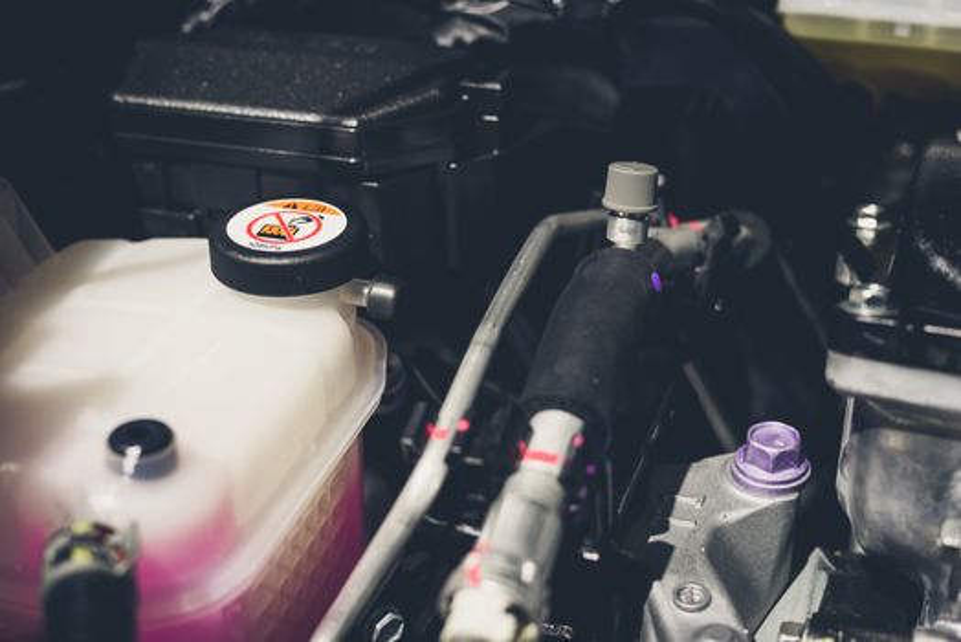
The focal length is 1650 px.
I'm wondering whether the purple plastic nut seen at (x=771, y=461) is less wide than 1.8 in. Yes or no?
Yes
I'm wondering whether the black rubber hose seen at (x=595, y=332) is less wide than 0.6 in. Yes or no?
No
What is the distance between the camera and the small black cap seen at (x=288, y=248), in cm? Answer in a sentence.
The range from the camera to the small black cap seen at (x=288, y=248) is 63.0 cm.
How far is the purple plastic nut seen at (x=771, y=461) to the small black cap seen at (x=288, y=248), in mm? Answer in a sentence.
The direct distance between the purple plastic nut seen at (x=771, y=461) and the small black cap seen at (x=288, y=248) works out to 201 mm.
